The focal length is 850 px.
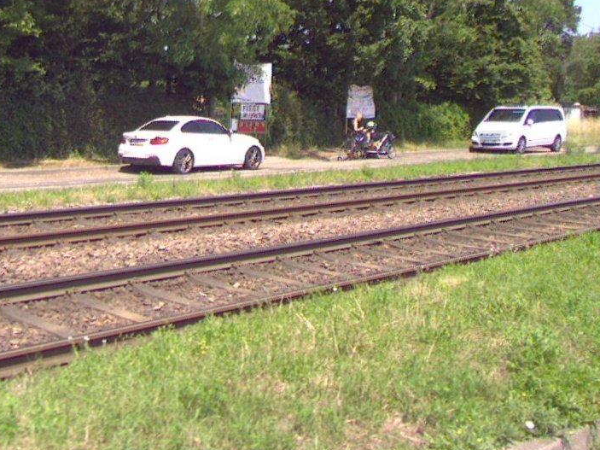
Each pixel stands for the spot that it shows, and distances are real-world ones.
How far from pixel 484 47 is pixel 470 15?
262 cm

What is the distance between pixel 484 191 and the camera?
57.1 ft

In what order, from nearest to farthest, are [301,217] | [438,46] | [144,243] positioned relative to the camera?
[144,243] → [301,217] → [438,46]

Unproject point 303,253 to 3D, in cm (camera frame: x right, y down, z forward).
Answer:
(1, 29, 983)

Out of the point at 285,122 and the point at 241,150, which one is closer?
the point at 241,150

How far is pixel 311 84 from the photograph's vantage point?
31326mm

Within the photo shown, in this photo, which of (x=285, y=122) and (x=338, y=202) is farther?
(x=285, y=122)

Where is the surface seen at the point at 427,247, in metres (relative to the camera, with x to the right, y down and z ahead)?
(1.46, 0.23, 10.87)

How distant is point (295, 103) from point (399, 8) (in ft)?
17.6

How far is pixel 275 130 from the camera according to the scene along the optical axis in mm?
30313

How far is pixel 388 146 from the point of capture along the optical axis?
30775 millimetres

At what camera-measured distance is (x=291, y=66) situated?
30.7 meters

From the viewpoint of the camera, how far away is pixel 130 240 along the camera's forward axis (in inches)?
391

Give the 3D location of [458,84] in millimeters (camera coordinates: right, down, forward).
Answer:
(6856, -6015, 39668)

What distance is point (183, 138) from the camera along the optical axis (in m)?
21.0

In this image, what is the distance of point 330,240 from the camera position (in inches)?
406

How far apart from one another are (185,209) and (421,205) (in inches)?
165

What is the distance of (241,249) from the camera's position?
902cm

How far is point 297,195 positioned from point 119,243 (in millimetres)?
6381

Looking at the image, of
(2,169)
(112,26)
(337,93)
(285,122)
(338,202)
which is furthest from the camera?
(337,93)

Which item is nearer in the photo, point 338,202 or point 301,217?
point 301,217

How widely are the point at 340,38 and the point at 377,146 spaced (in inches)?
150

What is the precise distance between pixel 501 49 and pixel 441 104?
3.87 m
